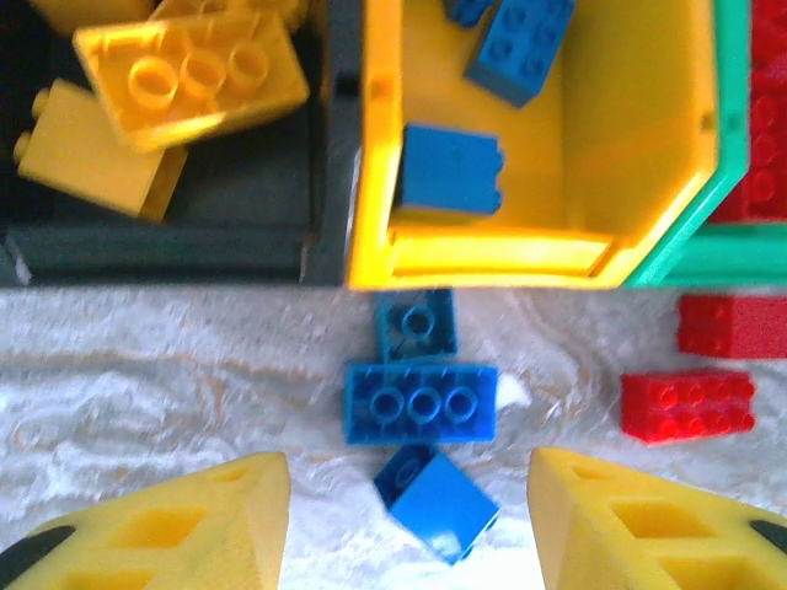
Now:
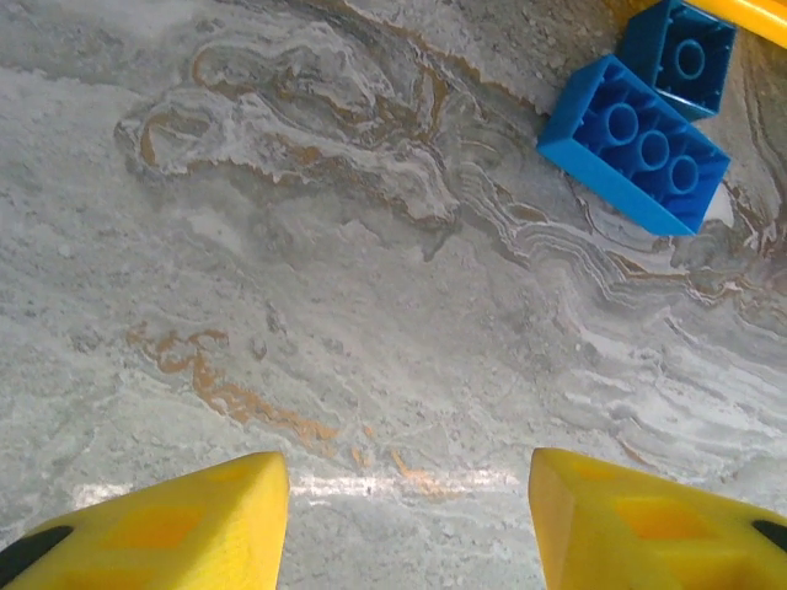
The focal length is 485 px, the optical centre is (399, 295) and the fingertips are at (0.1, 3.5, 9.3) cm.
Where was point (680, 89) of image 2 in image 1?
[419, 347]
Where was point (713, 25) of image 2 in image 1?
[428, 290]
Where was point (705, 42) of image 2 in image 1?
[430, 301]
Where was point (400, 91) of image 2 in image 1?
[184, 401]
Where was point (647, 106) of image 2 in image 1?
[405, 375]
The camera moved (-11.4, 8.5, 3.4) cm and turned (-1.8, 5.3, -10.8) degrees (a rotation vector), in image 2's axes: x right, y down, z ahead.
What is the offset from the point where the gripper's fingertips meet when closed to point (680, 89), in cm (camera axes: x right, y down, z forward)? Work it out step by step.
In image 1: (419, 347)
Lens distortion: small
With the camera's turn undone = (419, 347) rotated by (1.8, -5.3, 10.8) degrees = (366, 330)
Disparity in x = 366 − 680 = -314 px
Pixels from centre = 366 − 399 = -33 px
Depth = (focal length × move right − pixels from centre × move ahead) / disparity = (485 × (-11.4) − (-33) × 3.4) / (-314) = (-5529 − (-112.2)) / (-314) = -5416.8 / (-314) = 17.3 cm
Right of the camera ≈ 10.2 cm
Down from the camera ≈ -7.5 cm
From the fingertips = (right, down, depth) − fingertips = (10.2, -7.5, 17.3) − (0.1, 3.5, 9.3) = (10.1, -11.0, 8.0) cm
If I closed now, would that point be between the fingertips? no
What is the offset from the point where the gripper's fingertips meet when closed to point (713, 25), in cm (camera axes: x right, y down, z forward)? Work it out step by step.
In image 1: (428, 290)
Lens distortion: small
With the camera's turn undone = (428, 290) rotated by (1.8, -5.3, 10.8) degrees = (385, 276)
Disparity in x = 385 − 713 = -328 px
Pixels from centre = 385 − 399 = -14 px
Depth = (focal length × move right − pixels from centre × move ahead) / disparity = (485 × (-11.4) − (-14) × 3.4) / (-328) = (-5529 − (-47.6)) / (-328) = -5481.4 / (-328) = 16.7 cm
Right of the camera ≈ 11.0 cm
Down from the camera ≈ -9.5 cm
From the fingertips = (right, down, depth) − fingertips = (11.0, -9.5, 16.7) − (0.1, 3.5, 9.3) = (10.9, -13.0, 7.4) cm
If I closed now, would that point be between the fingertips? no
